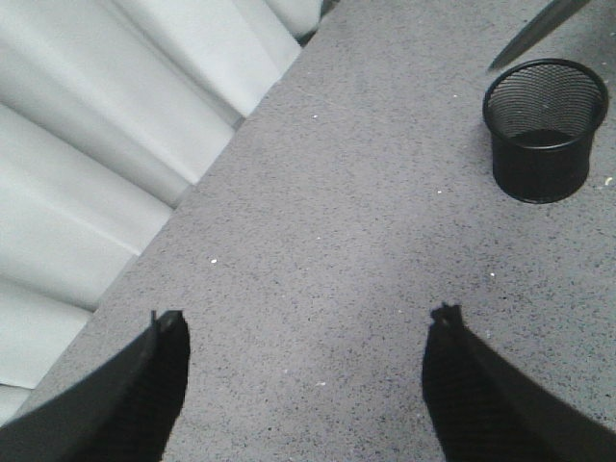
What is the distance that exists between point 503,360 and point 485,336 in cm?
34.5

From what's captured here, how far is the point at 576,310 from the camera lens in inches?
15.36

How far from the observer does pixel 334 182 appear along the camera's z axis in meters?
0.535

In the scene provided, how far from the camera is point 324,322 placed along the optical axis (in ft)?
1.523

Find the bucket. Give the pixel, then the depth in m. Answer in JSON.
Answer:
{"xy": [545, 130], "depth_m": 0.458}

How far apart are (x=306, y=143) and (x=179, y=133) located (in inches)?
5.93

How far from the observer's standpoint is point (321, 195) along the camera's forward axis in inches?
20.96

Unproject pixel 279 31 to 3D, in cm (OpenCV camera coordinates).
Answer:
(-3.7, -23.2, 61.2)

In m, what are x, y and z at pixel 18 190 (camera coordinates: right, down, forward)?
(-0.270, -0.020, 0.447)

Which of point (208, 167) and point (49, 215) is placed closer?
point (49, 215)

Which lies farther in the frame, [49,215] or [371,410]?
[49,215]

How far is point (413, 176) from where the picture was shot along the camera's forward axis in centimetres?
50.1

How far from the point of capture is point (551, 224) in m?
0.427

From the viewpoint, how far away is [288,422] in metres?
0.434

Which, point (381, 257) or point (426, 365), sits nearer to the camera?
point (426, 365)

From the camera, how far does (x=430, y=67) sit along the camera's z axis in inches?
21.98

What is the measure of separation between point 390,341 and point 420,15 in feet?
1.334

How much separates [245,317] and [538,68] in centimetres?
35.8
